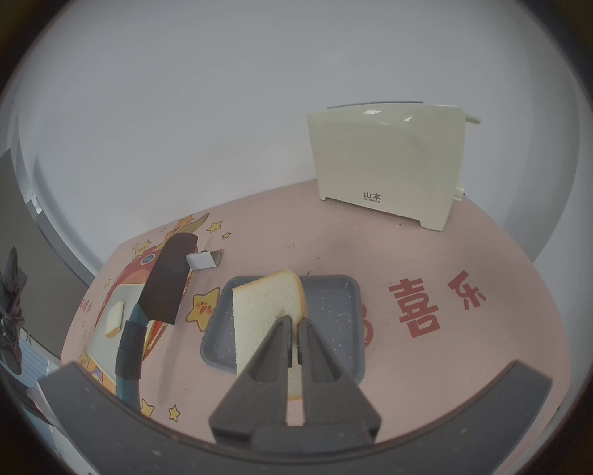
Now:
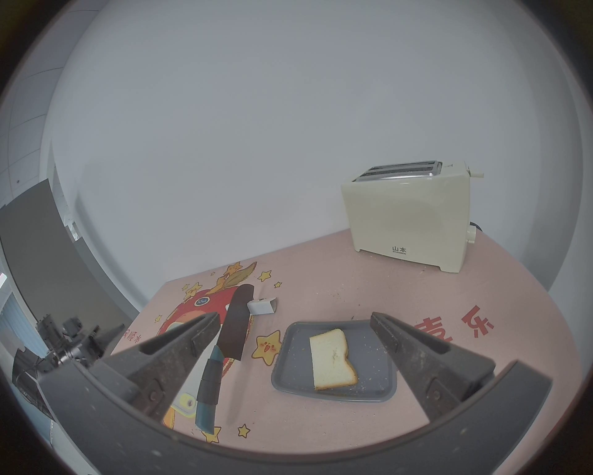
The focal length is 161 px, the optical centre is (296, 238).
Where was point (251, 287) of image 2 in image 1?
[193, 237]
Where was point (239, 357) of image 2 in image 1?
[172, 321]
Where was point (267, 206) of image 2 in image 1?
[222, 146]
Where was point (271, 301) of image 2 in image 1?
[213, 253]
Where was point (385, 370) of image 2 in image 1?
[349, 345]
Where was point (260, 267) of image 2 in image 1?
[211, 219]
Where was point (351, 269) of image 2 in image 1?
[312, 219]
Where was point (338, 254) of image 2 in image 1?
[299, 203]
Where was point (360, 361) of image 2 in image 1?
[315, 331]
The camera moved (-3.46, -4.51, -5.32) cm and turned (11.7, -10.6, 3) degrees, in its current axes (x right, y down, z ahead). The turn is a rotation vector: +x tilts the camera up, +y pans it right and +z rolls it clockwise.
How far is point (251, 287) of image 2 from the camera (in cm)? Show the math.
In image 1: (193, 237)
Lens distortion: too large to triangulate
Depth ~ 33.9 cm
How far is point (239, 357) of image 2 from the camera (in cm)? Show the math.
In image 1: (172, 321)
Lens distortion: too large to triangulate
Depth ~ 22.1 cm
